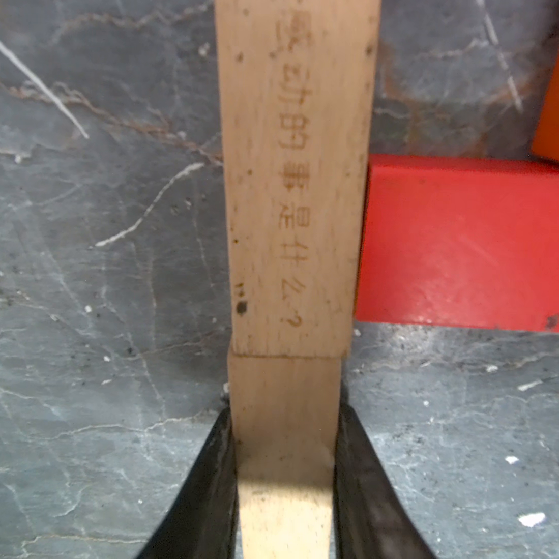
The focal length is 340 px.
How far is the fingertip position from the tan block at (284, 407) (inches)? Approx. 1.0 in
